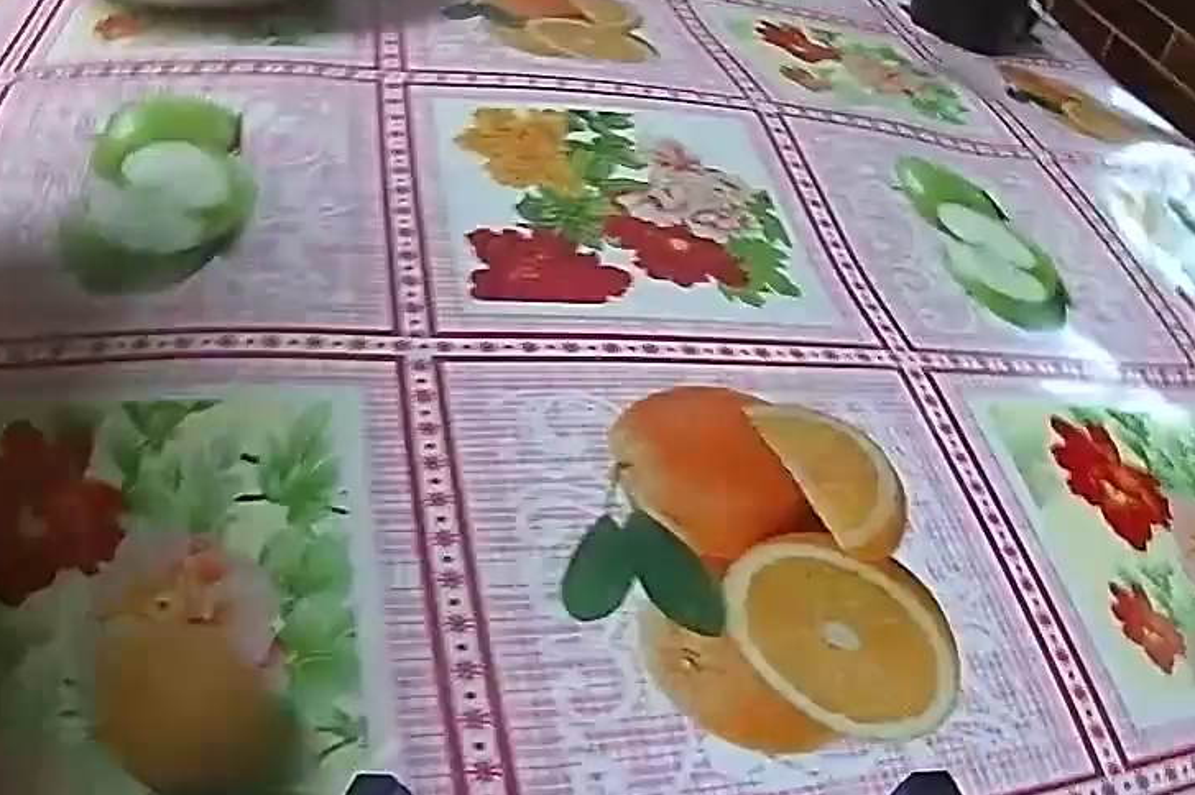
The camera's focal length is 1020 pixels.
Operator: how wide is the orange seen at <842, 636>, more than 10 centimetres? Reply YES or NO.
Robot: NO
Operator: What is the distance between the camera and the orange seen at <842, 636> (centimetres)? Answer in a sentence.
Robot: In camera coordinates, the orange seen at <842, 636> has a depth of 19.5 centimetres.
